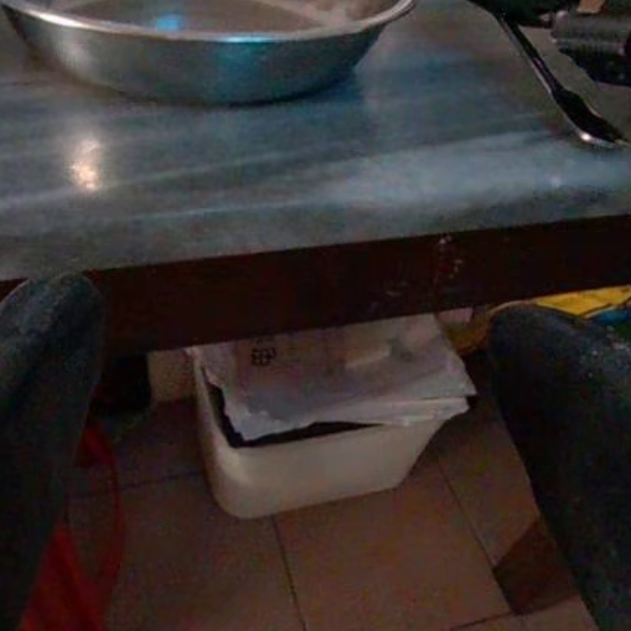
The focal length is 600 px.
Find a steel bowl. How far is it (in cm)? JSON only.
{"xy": [181, 13], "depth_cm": 24.2}
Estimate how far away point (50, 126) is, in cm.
17.6
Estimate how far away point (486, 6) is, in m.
0.25
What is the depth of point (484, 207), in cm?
18.3
